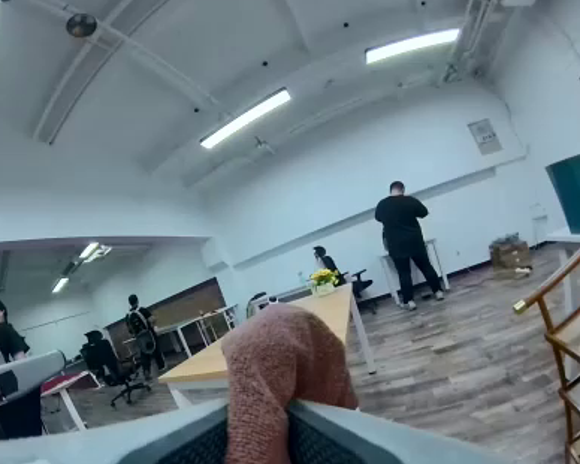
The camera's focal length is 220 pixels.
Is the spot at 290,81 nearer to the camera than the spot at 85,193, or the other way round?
That would be the spot at 85,193.
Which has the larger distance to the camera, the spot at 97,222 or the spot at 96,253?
Farther: the spot at 96,253
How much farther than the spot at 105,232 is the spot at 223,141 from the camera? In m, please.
Estimated 1.31 metres.
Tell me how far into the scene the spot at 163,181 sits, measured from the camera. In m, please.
3.46 metres, roughly.
